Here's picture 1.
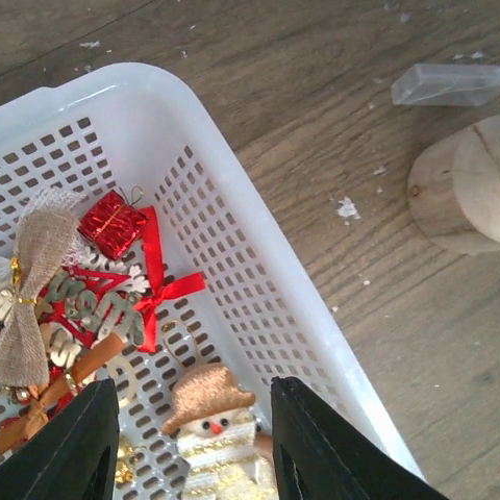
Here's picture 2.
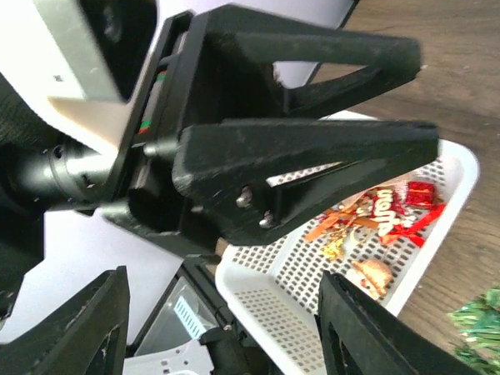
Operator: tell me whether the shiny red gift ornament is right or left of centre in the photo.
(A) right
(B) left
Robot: (A) right
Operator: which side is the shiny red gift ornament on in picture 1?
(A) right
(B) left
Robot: (B) left
